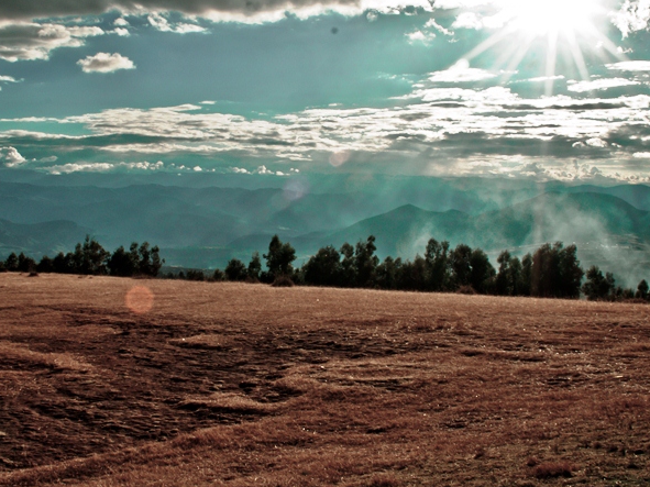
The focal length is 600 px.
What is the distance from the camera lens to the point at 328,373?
22.4m

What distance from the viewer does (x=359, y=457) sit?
1324 centimetres

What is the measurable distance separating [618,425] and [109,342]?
20.3 m

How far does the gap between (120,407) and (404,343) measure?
12.5m

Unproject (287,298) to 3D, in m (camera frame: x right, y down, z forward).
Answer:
(-2.71, 3.83, 41.76)

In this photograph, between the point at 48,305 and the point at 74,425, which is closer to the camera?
the point at 74,425

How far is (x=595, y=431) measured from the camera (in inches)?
513

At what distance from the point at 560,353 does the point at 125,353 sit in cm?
1685

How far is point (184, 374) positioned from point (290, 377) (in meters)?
4.06

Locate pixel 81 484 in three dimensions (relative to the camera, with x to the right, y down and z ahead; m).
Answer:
(-5.49, 5.45, 13.20)

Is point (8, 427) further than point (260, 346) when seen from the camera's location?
No

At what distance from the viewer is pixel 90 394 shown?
64.1 ft

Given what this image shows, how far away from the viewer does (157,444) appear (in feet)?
51.9

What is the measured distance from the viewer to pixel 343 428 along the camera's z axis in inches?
644

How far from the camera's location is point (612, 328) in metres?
27.1

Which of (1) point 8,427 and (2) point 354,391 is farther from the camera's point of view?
(2) point 354,391

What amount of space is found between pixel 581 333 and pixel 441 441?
48.3ft

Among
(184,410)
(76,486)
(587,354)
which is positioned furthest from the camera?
(587,354)

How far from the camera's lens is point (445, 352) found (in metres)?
24.7

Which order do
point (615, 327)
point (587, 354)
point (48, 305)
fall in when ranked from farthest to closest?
point (48, 305) > point (615, 327) > point (587, 354)

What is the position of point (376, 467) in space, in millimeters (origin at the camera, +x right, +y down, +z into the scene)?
(960, 4443, 12350)

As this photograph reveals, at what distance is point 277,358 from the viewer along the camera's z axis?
2487 centimetres

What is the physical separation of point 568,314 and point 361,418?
17.8 metres
